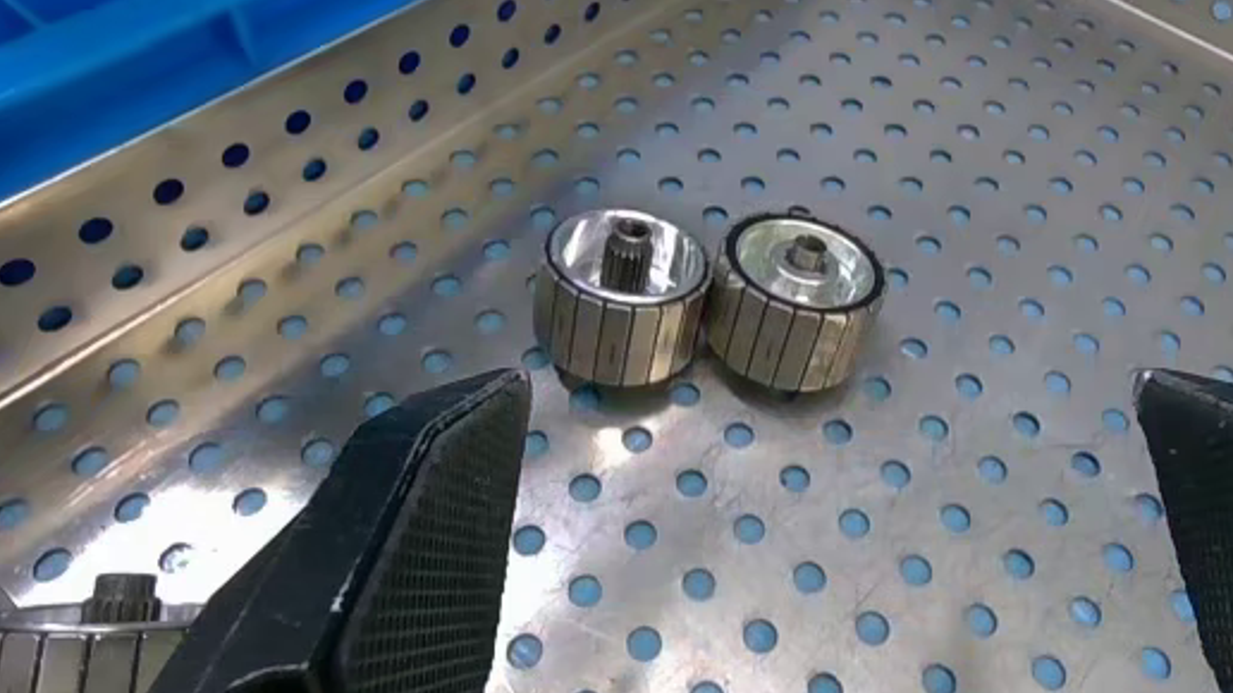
Prompt: Jaw opening for the metal roller at (796, 297)? Give it in centimeters. A rough figure will do. Format: JSON
Response: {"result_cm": 3}

Prompt: what is distance of the metal roller at (796, 297) to the camera
Give it in centimeters. A rough figure will do. Format: JSON
Response: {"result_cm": 19}

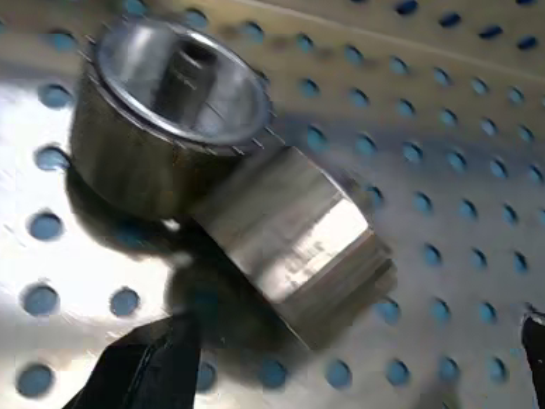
Prompt: what is distance of the metal roller at (177, 127) to the camera
Give it in centimeters. A rough figure will do. Format: JSON
Response: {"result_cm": 10}

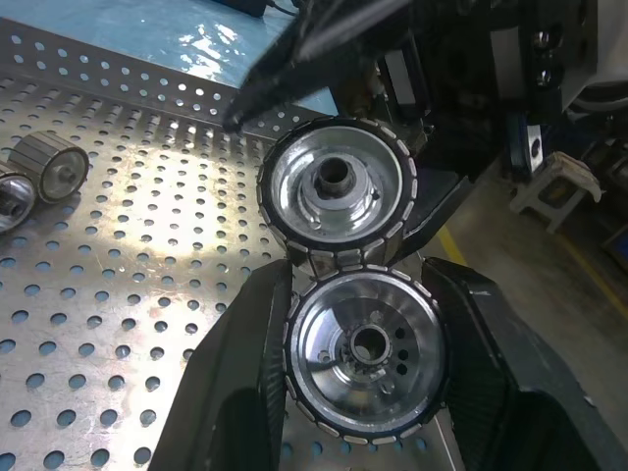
Prompt: what is distance of the offered roller at (365, 345) to the camera
Give it in centimeters. A rough figure will do. Format: JSON
Response: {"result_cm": 9}

